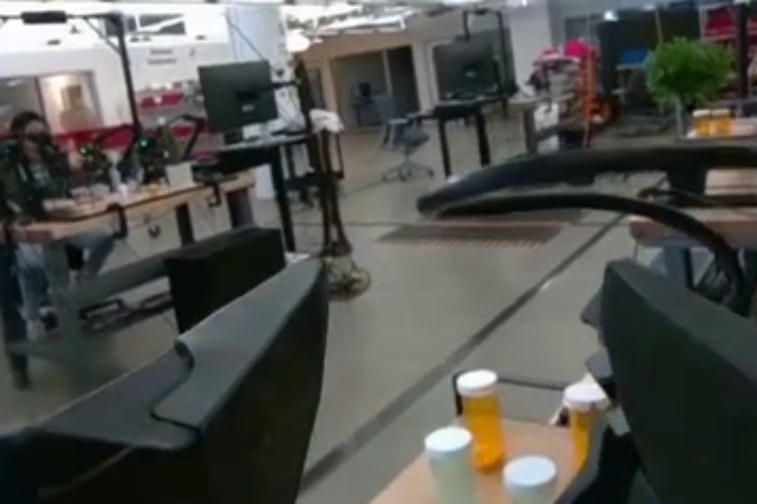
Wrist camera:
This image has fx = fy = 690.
### After going 5.5 inches forward, am I still short of the white cap seen at x=476, y=382? (Y/N)
Y

